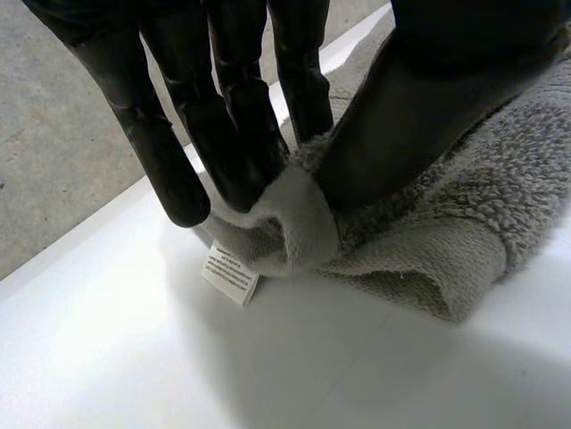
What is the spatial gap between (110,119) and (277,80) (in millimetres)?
314

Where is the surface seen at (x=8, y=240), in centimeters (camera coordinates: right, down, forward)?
(-38.9, 3.3, 48.5)

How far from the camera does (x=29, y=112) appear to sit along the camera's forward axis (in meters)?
0.48

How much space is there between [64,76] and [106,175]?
149 mm

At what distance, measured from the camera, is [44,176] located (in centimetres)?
49.8

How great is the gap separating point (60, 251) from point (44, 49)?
0.28 meters

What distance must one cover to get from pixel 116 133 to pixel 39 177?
124mm

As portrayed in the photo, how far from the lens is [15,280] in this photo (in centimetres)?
45.1

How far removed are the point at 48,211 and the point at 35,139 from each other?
0.10 meters

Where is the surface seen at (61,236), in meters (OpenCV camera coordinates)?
(-0.337, 0.028, 0.520)

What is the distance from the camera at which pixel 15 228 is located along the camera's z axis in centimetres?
48.8

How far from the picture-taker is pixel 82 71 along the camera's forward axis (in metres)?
0.51

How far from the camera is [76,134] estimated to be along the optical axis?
20.22 inches

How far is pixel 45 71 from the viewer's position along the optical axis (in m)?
0.48

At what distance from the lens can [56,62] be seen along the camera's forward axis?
0.49 metres

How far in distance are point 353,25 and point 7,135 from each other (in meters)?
0.68

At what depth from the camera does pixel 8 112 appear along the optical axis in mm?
467

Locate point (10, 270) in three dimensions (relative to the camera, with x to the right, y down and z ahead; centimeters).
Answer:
(-39.0, 7.5, 49.0)
